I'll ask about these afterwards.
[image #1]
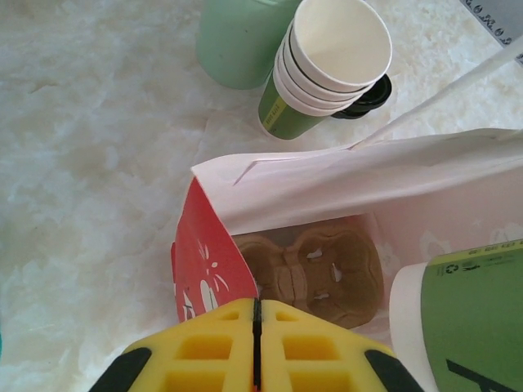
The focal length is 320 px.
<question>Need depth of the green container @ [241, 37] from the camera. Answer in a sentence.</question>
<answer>The depth is 31.3 centimetres.</answer>
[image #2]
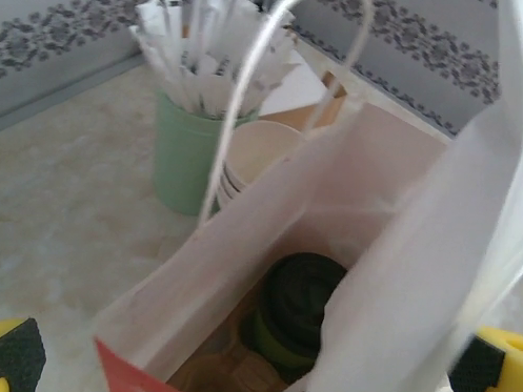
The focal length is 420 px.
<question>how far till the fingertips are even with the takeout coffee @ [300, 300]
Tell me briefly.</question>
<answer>Looks like 18.4 centimetres.</answer>
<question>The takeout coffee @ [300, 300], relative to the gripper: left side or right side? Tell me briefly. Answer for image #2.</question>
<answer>Easy: right.</answer>
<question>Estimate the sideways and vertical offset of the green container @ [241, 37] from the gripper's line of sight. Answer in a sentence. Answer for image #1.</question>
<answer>Go 1.7 centimetres to the left and 7.7 centimetres up.</answer>
